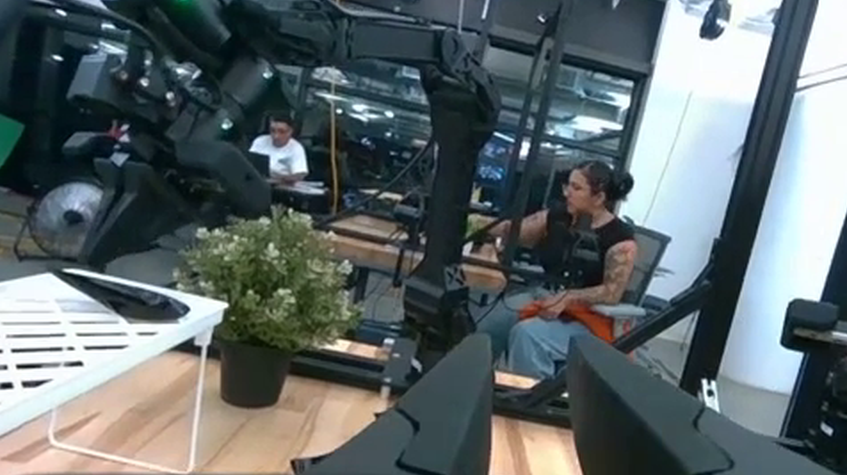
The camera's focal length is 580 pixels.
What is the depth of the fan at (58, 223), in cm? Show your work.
True size ≈ 44.4 cm
Opposite edges: (46, 251), (76, 183)
Size in the image = sqrt((76 - 46)^2 + (251 - 183)^2) = 74 px
Depth = focal length * true size / size in the image = 580 * 44.4 / 74 = 348.0 cm
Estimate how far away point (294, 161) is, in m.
3.64
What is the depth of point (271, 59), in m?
0.49
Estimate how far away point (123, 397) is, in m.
0.59
